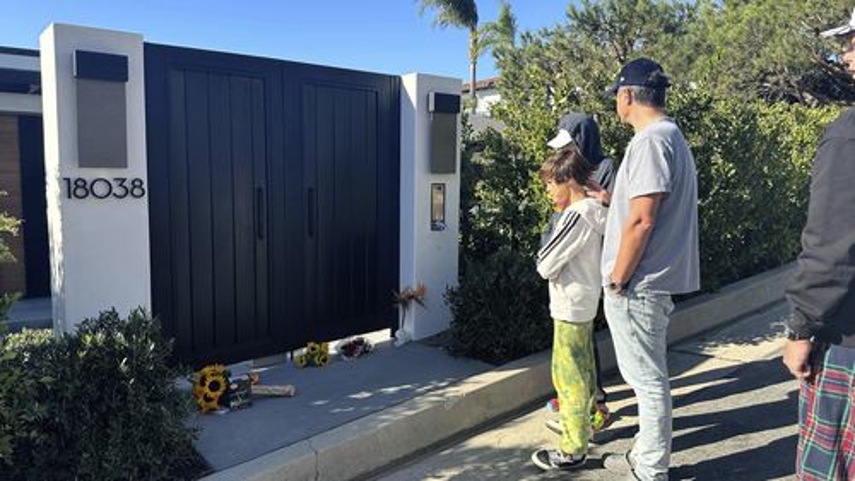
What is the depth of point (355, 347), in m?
4.953
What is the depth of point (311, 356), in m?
4.750
